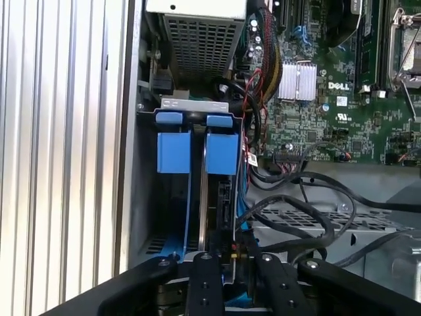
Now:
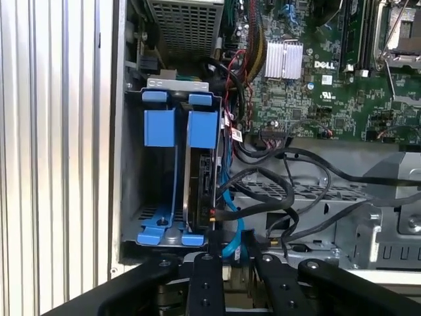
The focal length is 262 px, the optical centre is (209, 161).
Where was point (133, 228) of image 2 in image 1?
hidden
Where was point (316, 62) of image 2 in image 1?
[330, 83]
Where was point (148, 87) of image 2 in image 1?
[162, 107]
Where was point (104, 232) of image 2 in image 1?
[105, 265]
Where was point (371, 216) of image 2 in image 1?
[413, 251]
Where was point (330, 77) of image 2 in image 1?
[345, 98]
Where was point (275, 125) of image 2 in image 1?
[290, 148]
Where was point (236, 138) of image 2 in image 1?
[251, 162]
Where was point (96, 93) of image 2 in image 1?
[101, 116]
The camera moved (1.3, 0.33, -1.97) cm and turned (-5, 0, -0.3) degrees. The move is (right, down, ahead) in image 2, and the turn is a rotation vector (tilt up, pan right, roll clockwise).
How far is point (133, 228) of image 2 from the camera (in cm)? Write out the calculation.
Same point in image 1: hidden, so can't triangulate
Depth by eye: about 20.8 cm
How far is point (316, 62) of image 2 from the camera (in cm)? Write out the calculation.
Same point in image 1: (330, 83)
Lens distortion: small
Corrected for the turn = (330, 83) rotated by (5, 0, 0.3) degrees = (334, 58)
Parallax in x = 334 - 316 = 18 px
Pixels from centre = 334 - 209 = 125 px
Depth = (focal length * move right - pixels from centre * move ahead) / parallax = (262 * 1.3 - 125 * (-1.97)) / 18 = (340.6 - (-246.25)) / 18 = 586.85 / 18 = 32.6 cm
